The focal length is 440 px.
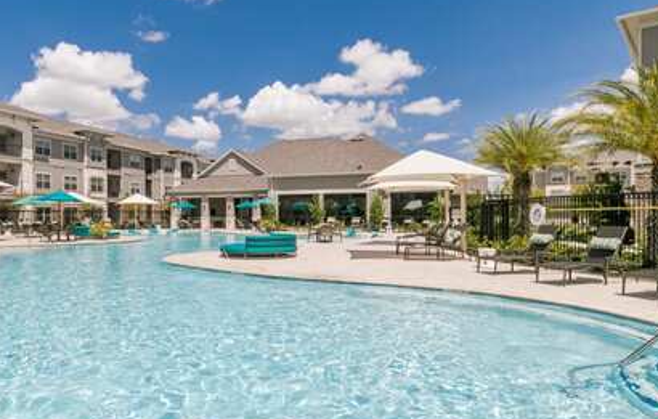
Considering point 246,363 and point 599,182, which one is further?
point 599,182

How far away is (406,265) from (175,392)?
33.5 ft

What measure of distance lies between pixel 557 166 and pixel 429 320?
54.5 feet

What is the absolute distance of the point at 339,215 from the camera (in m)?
36.5

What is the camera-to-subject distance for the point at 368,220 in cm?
3438

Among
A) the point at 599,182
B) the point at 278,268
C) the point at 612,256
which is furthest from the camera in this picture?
the point at 599,182

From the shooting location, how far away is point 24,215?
34.0 m

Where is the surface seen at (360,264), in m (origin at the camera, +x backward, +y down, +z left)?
(-14.60, 1.78, -0.93)

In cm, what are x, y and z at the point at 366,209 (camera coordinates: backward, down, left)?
(-3570, 2, -278)

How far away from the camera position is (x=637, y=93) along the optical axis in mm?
13202

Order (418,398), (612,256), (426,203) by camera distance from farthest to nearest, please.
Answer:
(426,203) > (612,256) > (418,398)

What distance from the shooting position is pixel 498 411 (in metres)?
4.81

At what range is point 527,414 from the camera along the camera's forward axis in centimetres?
475

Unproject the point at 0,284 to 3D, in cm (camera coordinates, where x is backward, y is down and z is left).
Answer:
(-1104, 205, 892)

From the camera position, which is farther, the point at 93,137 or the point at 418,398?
the point at 93,137

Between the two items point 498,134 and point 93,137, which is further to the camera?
point 93,137

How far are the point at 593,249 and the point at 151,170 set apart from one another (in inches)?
1859

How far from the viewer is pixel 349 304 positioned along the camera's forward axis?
374 inches

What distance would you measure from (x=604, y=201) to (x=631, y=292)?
702cm

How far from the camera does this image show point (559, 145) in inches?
800

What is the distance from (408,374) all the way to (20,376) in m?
4.90

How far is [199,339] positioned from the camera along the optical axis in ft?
22.6

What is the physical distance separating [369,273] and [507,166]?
1165 cm
